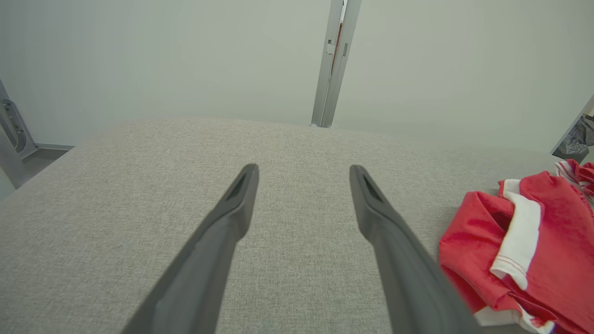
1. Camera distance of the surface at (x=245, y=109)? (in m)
approx. 0.737 m
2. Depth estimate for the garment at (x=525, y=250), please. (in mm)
approx. 191 mm
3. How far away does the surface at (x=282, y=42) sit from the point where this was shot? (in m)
approx. 0.636 m
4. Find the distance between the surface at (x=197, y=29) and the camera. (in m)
approx. 0.609 m
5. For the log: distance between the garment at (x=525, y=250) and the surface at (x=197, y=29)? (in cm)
approx. 76.5 cm
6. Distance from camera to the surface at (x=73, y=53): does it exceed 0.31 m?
yes
